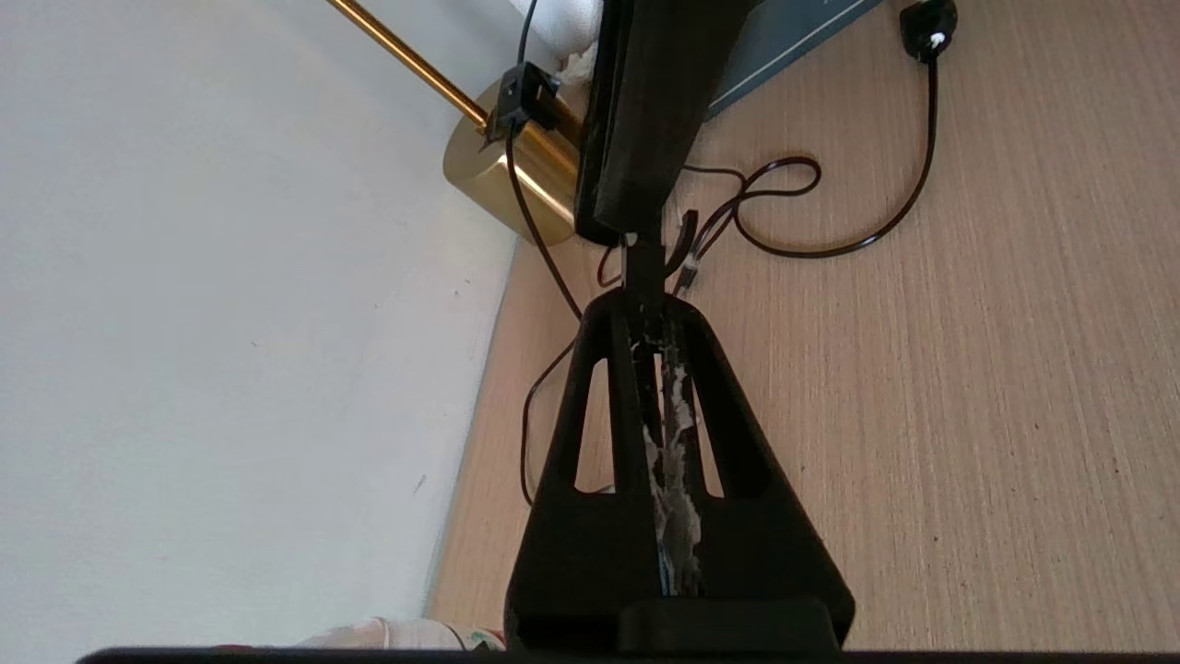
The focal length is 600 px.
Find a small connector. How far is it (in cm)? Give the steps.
Location: (932, 42)
Edges: (901, 31), (953, 31)
Size in the image = 953 − 901 = 52 px
Actual size ≈ 2.9 cm
Distance from the camera = focal length × actual size / size in the image = 600 × 2.9 / 52 = 33.5 cm
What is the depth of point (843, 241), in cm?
35.2
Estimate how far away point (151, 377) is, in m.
0.351
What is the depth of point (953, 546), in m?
0.266
